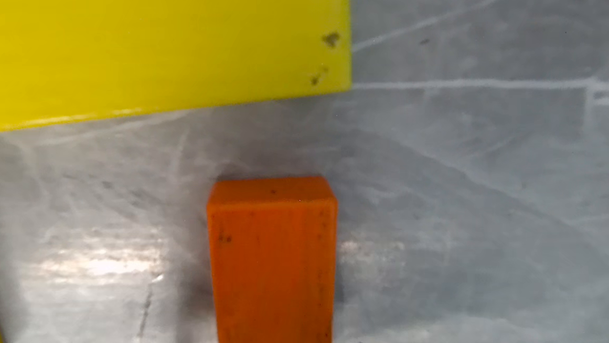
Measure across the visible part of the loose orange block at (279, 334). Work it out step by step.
Actual size ≈ 2.8 cm
Endpoints: (217, 334), (332, 334)
Size in pixels = 332 − 217 = 115 px
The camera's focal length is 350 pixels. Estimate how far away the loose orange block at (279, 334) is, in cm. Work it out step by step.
Distance = focal length × actual size ÷ size in pixels = 350 × 2.8 ÷ 115 = 8.5 cm
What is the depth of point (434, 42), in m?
0.080
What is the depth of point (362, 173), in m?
0.090
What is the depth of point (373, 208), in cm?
9.3
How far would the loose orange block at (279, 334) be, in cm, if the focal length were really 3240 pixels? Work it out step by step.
Distance = focal length × actual size ÷ size in pixels = 3240 × 2.8 ÷ 115 = 78.9 cm
